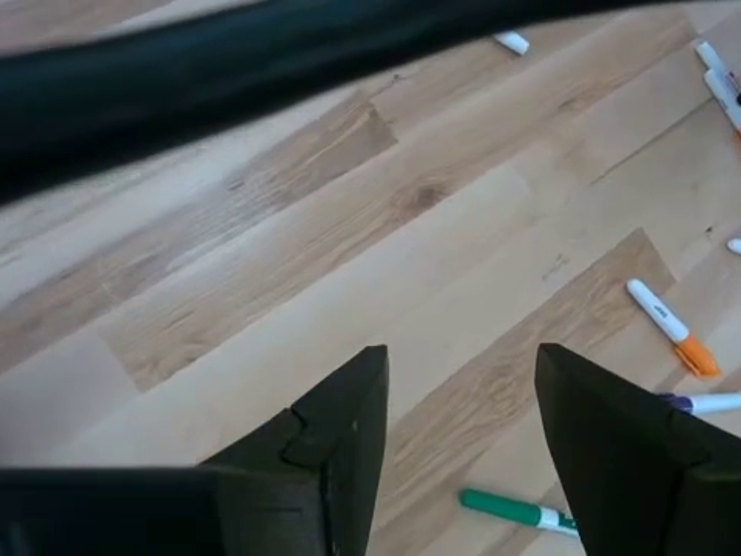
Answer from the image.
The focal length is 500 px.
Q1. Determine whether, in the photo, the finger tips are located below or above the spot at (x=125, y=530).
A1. above

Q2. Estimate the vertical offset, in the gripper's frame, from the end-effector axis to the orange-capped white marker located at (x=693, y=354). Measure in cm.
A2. down 10.0 cm

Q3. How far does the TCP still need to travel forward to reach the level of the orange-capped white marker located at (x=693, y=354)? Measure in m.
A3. 0.194 m

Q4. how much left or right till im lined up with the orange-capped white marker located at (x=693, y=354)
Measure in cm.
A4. right 16.7 cm

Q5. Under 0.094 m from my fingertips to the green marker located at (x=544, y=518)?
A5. no

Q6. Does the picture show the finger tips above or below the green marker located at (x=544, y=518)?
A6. above

